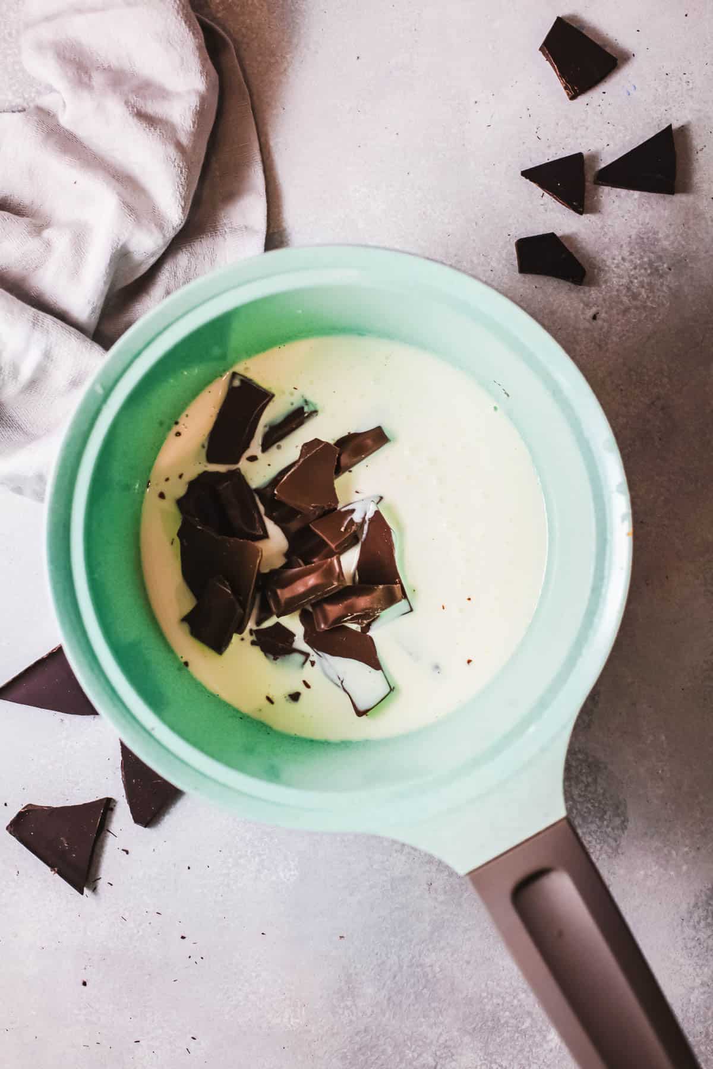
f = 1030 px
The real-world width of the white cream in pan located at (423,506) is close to 12.4 centimeters.
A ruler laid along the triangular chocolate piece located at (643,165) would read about 2.7 centimeters.
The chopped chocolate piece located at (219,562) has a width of 3.1 centimeters.
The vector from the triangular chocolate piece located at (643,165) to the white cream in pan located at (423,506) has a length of 13.2 centimeters.
